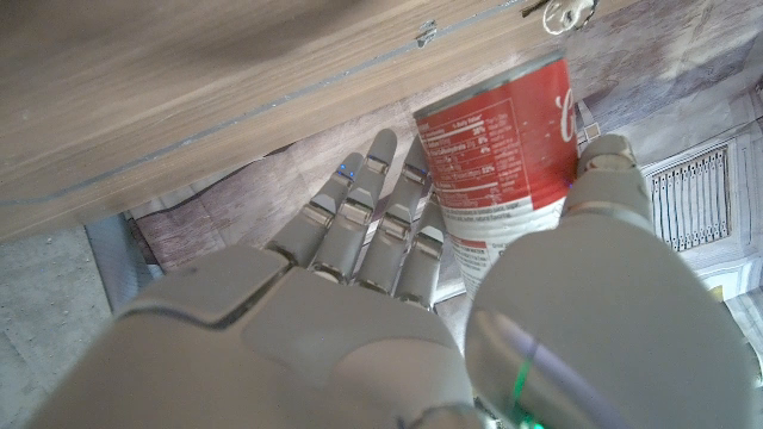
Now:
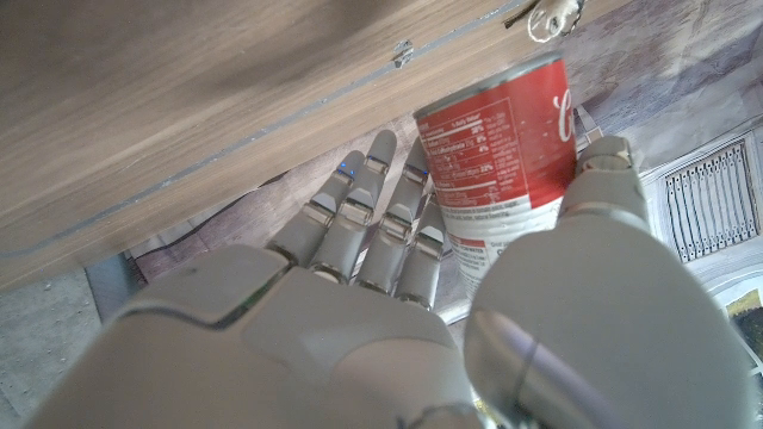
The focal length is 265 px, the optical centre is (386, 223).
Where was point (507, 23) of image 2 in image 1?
[524, 12]
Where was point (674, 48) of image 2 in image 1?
[674, 51]
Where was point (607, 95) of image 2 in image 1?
[607, 92]
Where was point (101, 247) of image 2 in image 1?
[107, 204]
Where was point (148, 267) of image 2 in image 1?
[149, 229]
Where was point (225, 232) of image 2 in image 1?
[228, 200]
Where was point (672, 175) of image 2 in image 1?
[659, 175]
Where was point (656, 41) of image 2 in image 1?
[658, 43]
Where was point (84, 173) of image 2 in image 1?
[122, 123]
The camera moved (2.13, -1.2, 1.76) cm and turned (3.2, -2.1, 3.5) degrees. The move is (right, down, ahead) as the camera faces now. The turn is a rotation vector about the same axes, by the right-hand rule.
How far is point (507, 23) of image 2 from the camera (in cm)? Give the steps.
Same point in image 1: (524, 12)
Lens distortion: small, but non-square pixels can throw off triangulation
Depth by eye ≈ 26.9 cm
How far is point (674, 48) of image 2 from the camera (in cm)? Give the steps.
Same point in image 1: (674, 51)
Lens distortion: small, but non-square pixels can throw off triangulation
Depth by eye ≈ 47.6 cm
